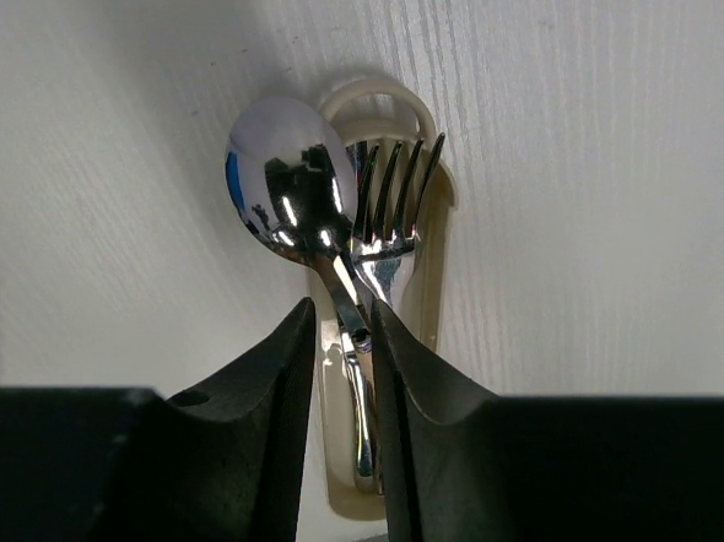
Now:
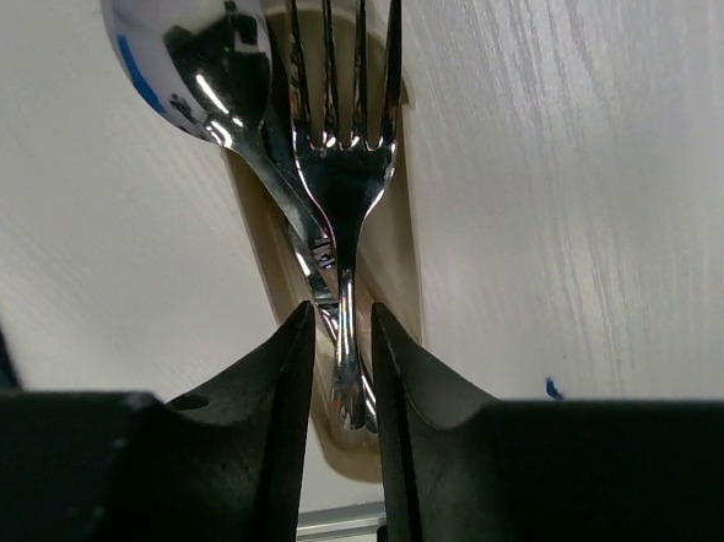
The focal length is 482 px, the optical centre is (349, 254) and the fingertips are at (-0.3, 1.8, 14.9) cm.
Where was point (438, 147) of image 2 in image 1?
[470, 238]
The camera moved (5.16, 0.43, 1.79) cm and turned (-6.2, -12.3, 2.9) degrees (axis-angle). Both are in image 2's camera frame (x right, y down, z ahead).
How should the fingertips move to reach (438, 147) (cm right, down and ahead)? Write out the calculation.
Match in image 1: (470, 238)
Lens distortion: small
With the camera's turn undone = (470, 238) rotated by (6.2, 12.3, -2.9) degrees = (588, 172)
Parallax in x = 588 − 438 = 150 px
Pixels from centre = 588 − 349 = 239 px
Depth = (focal length × move right − pixels from centre × move ahead) ÷ parallax = (482 × 5.16 − 239 × 1.79) ÷ 150 = (2487.12 − 427.81) ÷ 150 = 2059.31 ÷ 150 = 13.7 cm
Right of the camera = (x − centre x) × depth ÷ focal length = (438 − 349) × 13.7 ÷ 482 = 2.5 cm
Down from the camera = (y − centre y) × depth ÷ focal length = (147 − 254) × 13.7 ÷ 482 = -3.0 cm
Offset = (right, down, depth) − fingertips = (2.5, -3.0, 13.7) − (-0.3, 1.8, 14.9) = (2.8, -4.8, -1.2) cm
Would the fingertips close on that exact spot? no
